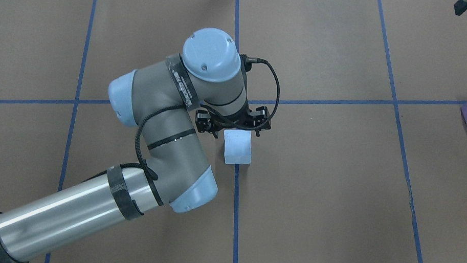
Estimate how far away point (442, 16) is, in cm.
99.6
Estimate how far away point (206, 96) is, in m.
0.54
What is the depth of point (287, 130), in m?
0.87
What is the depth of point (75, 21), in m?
0.98
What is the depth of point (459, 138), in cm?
86.9
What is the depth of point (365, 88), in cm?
91.9
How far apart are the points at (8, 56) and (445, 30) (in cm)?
117.5
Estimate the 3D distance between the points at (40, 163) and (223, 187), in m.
0.43
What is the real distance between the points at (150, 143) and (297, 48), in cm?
58.2
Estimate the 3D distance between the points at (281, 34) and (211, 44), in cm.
53.5
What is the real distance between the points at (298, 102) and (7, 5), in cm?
84.1
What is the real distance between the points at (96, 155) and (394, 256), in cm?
70.9
